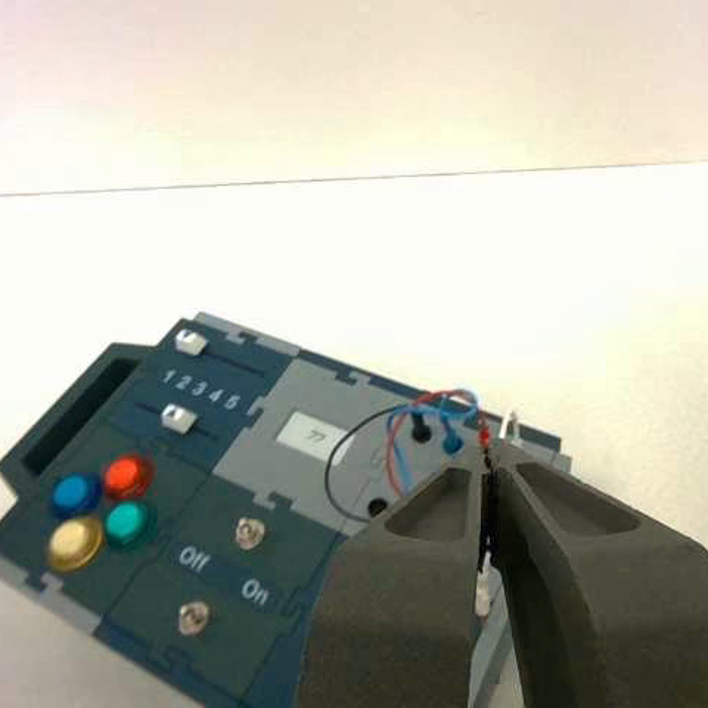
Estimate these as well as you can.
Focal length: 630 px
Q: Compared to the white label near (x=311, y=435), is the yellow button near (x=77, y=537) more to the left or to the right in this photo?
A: Left
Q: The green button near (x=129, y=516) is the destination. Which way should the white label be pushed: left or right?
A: Left
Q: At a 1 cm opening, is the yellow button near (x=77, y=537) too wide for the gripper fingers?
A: Yes
